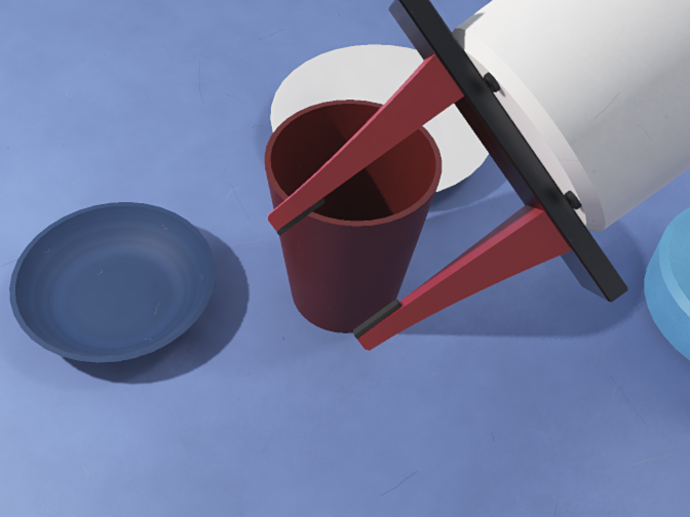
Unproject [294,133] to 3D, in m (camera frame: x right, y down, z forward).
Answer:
(-0.026, -0.063, 0.459)

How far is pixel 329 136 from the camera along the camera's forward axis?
1.557ft

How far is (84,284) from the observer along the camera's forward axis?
50.8 centimetres

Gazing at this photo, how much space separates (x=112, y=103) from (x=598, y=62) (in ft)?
1.517

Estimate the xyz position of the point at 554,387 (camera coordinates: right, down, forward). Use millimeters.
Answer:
(111, 68, 484)

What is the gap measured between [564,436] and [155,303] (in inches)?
9.01

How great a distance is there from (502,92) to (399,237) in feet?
0.724

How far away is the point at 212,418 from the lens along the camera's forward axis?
1.521 feet

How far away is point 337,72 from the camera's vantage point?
0.618 metres

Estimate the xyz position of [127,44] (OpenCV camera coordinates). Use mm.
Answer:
(-154, -152, 648)

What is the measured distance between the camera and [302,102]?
1.965 feet

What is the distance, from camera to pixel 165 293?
0.506 m

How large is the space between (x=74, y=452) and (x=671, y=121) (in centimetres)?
34.2

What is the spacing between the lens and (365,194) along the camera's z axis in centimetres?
50.2

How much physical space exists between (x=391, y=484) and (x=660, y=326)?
17.8cm

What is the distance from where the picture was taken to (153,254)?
0.522 m

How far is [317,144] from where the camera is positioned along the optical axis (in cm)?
47.5

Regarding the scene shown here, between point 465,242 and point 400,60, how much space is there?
15.4cm
